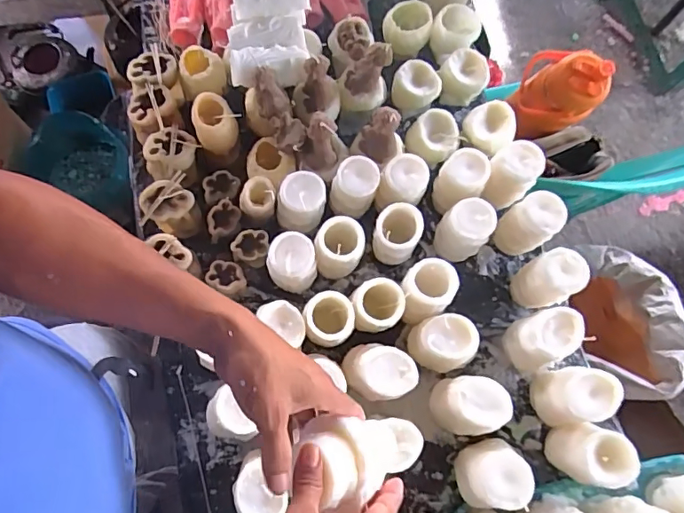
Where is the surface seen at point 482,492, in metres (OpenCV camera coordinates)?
(0.156, 0.267, 0.581)

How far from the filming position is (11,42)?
4.485 ft

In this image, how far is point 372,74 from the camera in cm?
70.4

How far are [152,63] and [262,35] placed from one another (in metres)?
0.16

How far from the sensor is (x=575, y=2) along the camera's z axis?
1.80m

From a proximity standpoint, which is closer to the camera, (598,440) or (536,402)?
(598,440)

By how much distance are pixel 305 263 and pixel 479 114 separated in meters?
0.34

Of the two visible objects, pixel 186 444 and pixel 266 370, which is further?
pixel 186 444

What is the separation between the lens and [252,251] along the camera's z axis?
662 millimetres

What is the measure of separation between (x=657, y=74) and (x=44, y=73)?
1.91m

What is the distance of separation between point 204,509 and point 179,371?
176mm

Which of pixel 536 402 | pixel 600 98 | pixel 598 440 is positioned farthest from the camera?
pixel 600 98

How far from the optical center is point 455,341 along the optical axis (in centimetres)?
61.0

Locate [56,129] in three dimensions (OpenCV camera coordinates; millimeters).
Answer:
(-728, -324, 1206)

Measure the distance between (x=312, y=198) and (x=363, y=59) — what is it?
0.708 ft

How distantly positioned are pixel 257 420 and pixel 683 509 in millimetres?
535

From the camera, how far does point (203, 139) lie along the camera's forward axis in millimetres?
679

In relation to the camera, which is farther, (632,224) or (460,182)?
(632,224)

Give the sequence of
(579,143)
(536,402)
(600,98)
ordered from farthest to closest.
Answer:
(579,143) > (600,98) > (536,402)

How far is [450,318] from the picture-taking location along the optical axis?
2.040 ft

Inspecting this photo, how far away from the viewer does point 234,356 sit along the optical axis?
37.7cm

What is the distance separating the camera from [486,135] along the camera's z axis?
0.75m

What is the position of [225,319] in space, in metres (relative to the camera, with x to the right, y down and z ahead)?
(-0.090, 0.049, 0.377)
